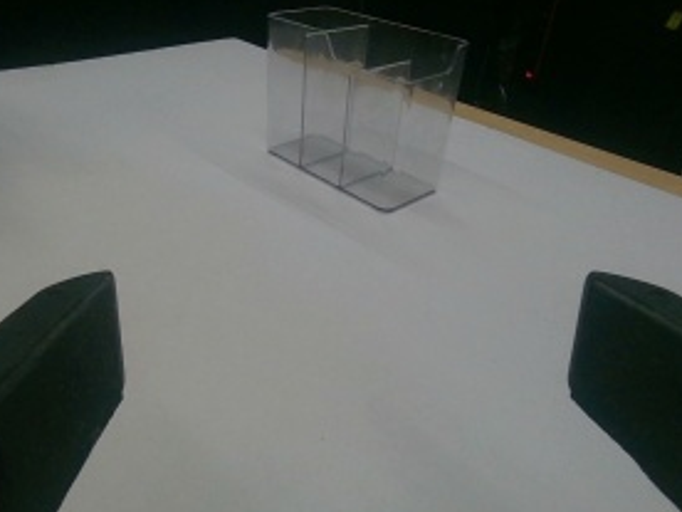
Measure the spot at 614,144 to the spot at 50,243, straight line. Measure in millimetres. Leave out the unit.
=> 1972
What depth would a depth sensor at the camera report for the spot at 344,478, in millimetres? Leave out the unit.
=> 192
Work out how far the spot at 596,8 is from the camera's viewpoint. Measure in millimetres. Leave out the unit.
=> 1864
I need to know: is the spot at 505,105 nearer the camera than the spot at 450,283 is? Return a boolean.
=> False
